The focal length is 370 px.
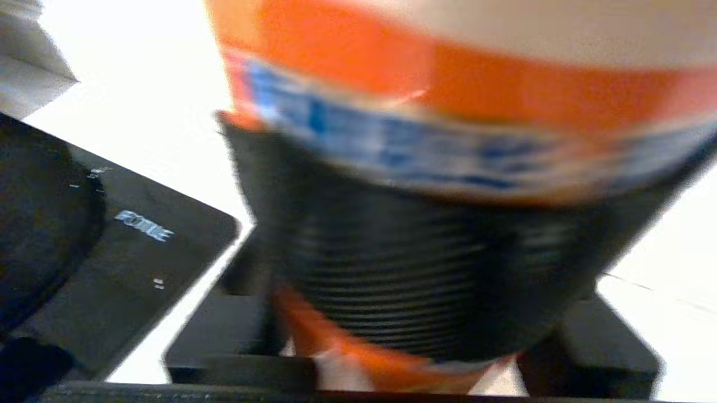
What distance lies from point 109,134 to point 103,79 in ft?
0.225

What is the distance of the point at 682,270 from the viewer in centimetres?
14.1

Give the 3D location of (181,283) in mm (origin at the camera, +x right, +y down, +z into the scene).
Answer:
(-73, 32, 149)

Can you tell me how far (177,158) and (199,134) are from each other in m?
0.021

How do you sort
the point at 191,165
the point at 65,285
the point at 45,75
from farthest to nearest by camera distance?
the point at 45,75 → the point at 191,165 → the point at 65,285

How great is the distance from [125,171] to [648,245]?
0.814 feet

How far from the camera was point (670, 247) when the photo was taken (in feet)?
0.485

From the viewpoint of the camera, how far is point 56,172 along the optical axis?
18.9 centimetres

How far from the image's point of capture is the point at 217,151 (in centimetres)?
19.6

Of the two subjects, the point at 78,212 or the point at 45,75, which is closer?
the point at 78,212

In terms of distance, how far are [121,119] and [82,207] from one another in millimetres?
70

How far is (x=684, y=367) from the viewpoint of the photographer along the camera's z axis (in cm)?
11.8

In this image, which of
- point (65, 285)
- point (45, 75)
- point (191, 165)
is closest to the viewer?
point (65, 285)

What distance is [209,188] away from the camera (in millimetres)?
177

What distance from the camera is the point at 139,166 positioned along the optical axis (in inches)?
7.46

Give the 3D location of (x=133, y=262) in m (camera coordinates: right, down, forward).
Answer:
(-0.096, 0.024, 0.152)

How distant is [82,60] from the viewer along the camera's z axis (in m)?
0.249

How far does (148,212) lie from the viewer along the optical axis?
16.9cm

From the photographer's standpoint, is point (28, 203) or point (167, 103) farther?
point (167, 103)

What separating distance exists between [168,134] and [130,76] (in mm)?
78

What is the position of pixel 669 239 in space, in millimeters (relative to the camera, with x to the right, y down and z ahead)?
(130, 14, 150)

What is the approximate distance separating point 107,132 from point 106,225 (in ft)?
0.248

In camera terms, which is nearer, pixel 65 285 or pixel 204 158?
pixel 65 285
